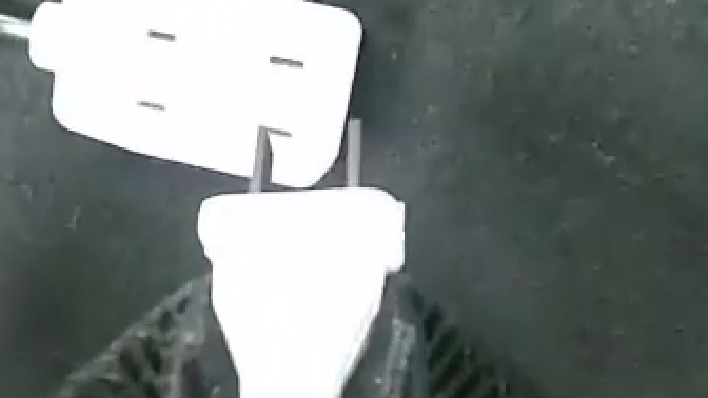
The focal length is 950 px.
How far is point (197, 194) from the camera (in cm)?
18.6
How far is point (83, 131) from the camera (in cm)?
16.9
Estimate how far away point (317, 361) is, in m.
0.116
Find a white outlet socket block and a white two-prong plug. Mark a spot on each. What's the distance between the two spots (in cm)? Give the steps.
White outlet socket block: at (205, 70), depth ≈ 16.2 cm
White two-prong plug: at (302, 272), depth ≈ 11.7 cm
Offset in the image plane ≈ 3.6 cm
Depth offset = 16.2 - 11.7 = 4.5 cm
Distance = √(offset in the image plane² + depth offset²) = √(3.6² + 4.5²) = 5.8 cm
